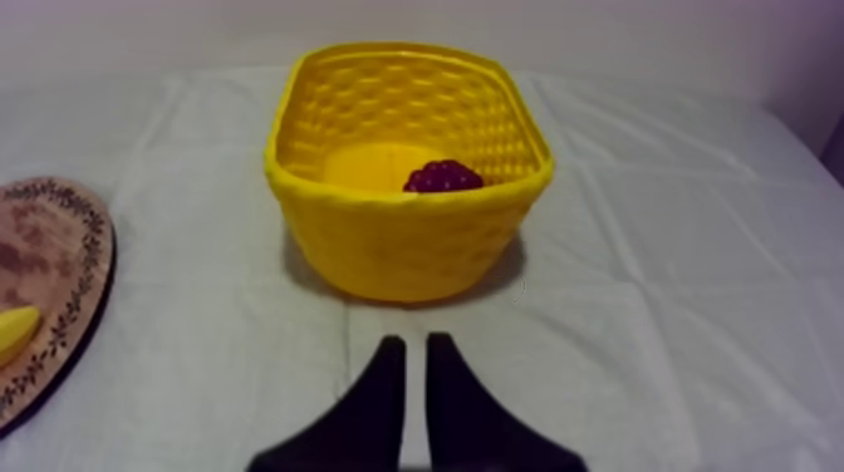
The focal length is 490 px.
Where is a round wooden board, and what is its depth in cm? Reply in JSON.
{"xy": [52, 270], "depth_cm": 31.1}
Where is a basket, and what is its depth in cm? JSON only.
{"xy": [376, 239], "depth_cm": 27.8}
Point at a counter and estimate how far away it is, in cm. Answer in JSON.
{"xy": [666, 314], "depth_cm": 35.5}
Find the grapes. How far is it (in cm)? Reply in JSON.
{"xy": [441, 177], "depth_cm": 36.7}
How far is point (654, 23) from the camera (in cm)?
60.7
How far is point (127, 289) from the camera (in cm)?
31.6
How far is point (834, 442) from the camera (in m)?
0.270
